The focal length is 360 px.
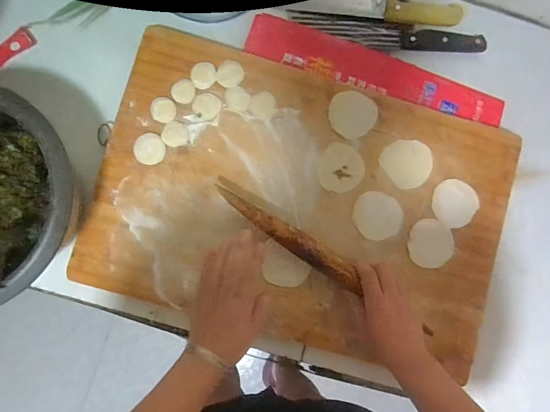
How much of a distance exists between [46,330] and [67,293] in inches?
32.32

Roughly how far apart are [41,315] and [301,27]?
1129 mm

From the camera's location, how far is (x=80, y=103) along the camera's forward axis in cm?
51.1

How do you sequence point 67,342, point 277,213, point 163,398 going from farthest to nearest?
point 67,342 → point 277,213 → point 163,398

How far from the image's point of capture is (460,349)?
50.3 cm

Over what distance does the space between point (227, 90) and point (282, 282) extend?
0.279m

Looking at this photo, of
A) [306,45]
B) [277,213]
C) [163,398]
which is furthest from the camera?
[306,45]

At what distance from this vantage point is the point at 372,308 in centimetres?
44.1

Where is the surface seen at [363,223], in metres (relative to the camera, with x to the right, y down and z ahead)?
(0.124, 0.025, 0.506)

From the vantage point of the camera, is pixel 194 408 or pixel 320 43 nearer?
pixel 194 408

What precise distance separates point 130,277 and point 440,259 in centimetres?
42.9

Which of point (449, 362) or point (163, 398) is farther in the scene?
point (449, 362)

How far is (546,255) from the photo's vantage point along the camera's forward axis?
1.836 ft

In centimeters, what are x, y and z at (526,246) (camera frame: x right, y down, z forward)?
(39.1, 6.3, 56.0)

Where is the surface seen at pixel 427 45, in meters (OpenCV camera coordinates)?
(0.233, -0.245, 0.550)

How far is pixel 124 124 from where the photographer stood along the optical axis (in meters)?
0.489

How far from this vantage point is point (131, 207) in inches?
19.29

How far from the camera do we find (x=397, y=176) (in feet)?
1.694

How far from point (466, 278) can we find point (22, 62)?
700 mm

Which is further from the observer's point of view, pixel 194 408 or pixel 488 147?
pixel 488 147

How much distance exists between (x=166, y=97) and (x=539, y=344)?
0.659m

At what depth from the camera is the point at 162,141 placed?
49.2 cm

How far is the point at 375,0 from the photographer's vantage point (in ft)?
1.808
